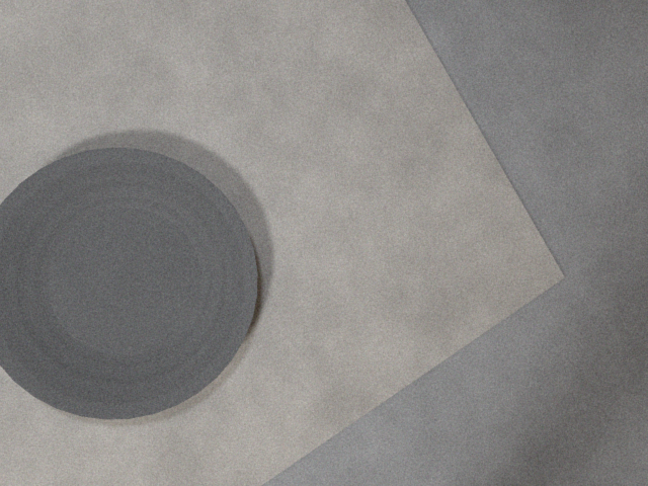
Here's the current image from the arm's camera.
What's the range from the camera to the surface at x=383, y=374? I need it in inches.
18.4 in
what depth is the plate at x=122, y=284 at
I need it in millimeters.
430 mm
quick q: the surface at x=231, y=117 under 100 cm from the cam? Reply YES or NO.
YES
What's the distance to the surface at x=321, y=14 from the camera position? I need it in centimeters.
46.4 cm
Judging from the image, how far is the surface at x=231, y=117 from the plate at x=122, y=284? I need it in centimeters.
16.4 cm
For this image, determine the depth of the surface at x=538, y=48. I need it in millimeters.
499 mm
